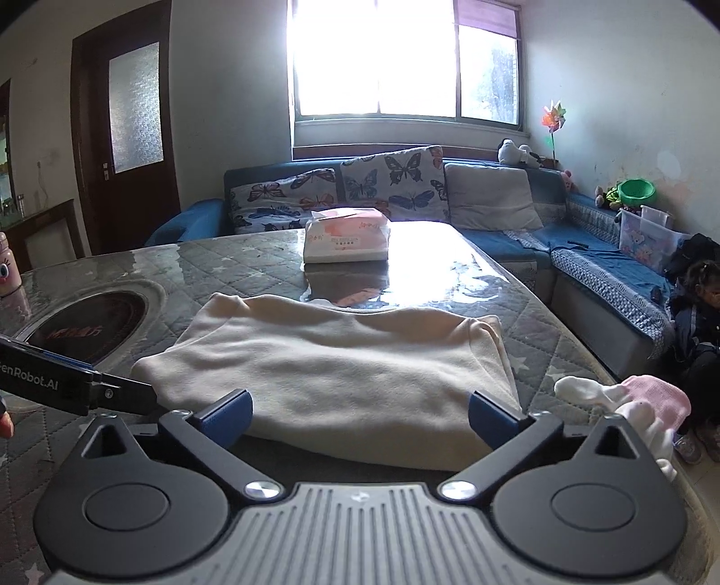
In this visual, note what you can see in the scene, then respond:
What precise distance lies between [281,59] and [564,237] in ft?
6.678

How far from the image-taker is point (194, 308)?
37.0 cm

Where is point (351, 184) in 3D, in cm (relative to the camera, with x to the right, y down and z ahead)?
(-4.9, -72.8, 181.3)

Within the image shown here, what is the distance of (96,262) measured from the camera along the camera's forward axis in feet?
1.863

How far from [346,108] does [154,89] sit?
5.213 ft

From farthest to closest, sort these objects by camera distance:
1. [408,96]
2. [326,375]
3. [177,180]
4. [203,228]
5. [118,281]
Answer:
1. [408,96]
2. [177,180]
3. [203,228]
4. [118,281]
5. [326,375]

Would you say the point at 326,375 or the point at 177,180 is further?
the point at 177,180

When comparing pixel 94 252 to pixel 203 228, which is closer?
pixel 203 228

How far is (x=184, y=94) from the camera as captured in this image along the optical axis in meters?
1.571

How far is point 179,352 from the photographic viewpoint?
23.7 centimetres

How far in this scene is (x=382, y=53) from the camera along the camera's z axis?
2.188 m

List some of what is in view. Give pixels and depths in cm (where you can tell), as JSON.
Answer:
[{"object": "person", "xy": [702, 324]}, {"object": "tissue pack", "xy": [347, 241], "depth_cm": 45.8}, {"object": "cream garment", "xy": [333, 360], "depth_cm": 23.4}, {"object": "blue sofa", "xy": [585, 266], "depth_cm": 129.4}]

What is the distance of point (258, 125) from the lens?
5.830 feet

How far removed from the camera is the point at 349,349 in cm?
25.9

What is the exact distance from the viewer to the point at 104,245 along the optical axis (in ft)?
6.667

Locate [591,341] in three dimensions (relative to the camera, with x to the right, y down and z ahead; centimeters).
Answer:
(106.6, 13.3, 126.7)

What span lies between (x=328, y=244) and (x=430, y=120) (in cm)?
254.8

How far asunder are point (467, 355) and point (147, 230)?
258.9 cm
